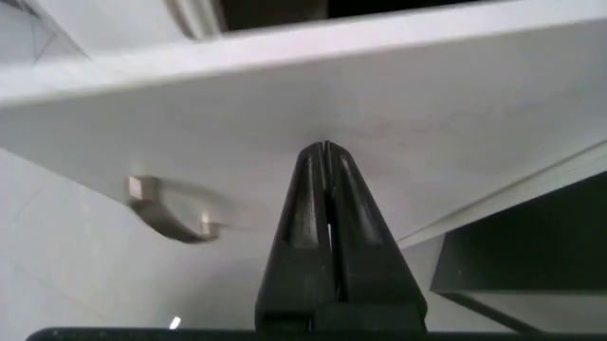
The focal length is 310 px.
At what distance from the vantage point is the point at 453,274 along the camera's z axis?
795 mm

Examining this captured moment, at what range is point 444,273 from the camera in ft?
2.78

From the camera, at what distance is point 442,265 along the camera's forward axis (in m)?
0.88

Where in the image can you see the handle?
[168,215]

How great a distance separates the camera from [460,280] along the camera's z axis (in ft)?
2.44
